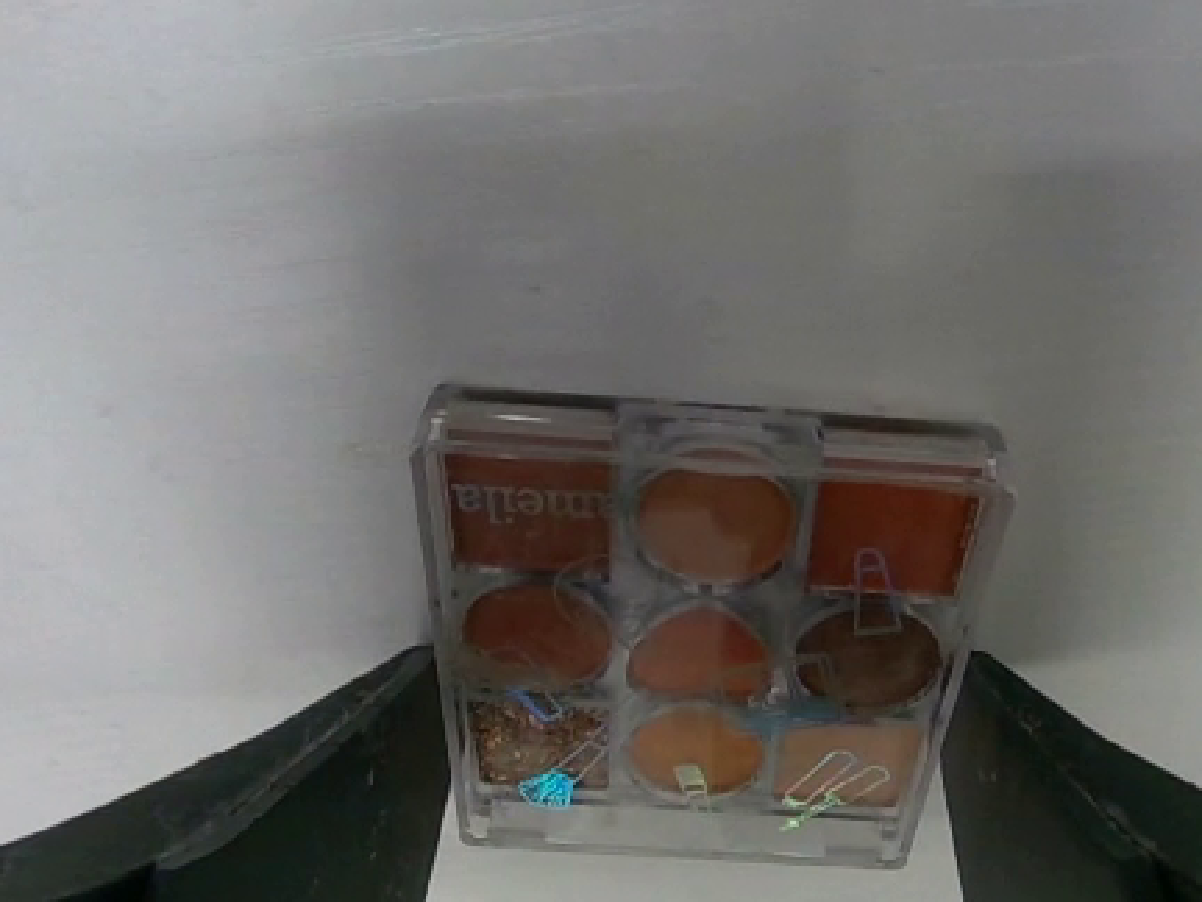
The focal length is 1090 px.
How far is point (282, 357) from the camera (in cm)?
11.7
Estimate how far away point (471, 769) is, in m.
0.15
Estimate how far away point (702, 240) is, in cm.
11.0
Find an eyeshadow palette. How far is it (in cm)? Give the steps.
Position in the image: (705, 605)
Endpoints: (432, 612), (966, 648)
Apparent span = √((966 − 432)² + (648 − 612)²) = 535 px
Real span ≈ 6.6 cm
Distance from the camera = focal length × real span / apparent span = 1090 × 6.6 / 535 = 13.4 cm
